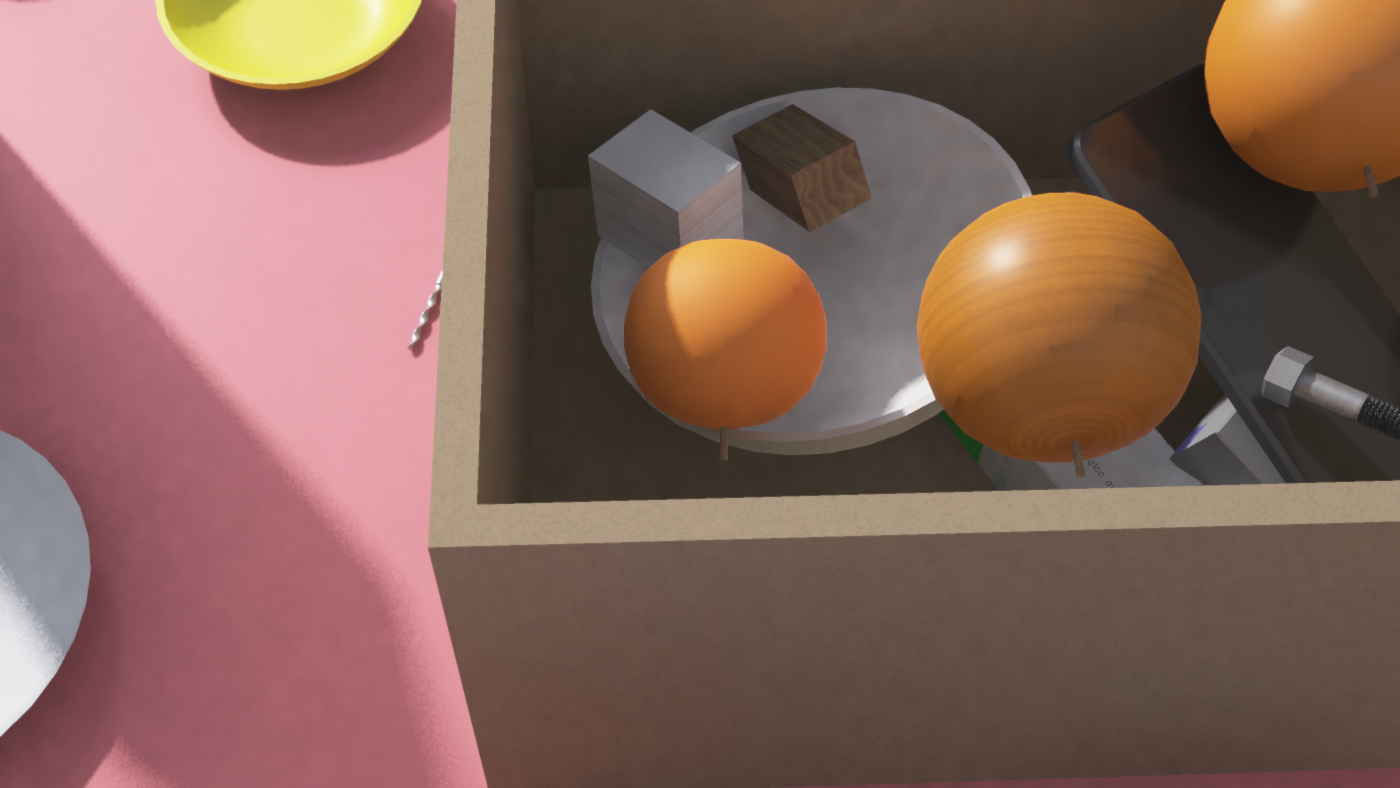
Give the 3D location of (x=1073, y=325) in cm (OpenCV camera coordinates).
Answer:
(10.0, -1.8, 46.7)

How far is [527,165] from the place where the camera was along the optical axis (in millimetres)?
647

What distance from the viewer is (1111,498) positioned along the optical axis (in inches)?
16.78

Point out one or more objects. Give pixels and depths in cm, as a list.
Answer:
- phone (1254,276): 57.7 cm

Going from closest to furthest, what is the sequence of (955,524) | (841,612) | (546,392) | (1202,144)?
(955,524), (841,612), (1202,144), (546,392)

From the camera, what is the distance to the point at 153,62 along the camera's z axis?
730 millimetres

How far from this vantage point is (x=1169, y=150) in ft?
1.92

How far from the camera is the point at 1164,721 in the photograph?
1.729 ft

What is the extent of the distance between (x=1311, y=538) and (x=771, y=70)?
289 mm

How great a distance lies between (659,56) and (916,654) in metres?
0.26

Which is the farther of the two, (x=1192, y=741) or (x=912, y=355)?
(x=912, y=355)

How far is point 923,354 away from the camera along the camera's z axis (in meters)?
0.50

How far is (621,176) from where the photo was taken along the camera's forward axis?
571 mm

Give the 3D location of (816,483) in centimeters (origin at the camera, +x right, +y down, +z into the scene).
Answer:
(4.1, 3.2, 62.0)

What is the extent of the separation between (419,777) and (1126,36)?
360 mm

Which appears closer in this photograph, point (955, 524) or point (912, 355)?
point (955, 524)

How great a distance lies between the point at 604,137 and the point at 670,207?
117mm

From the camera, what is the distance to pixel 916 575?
1.439 feet
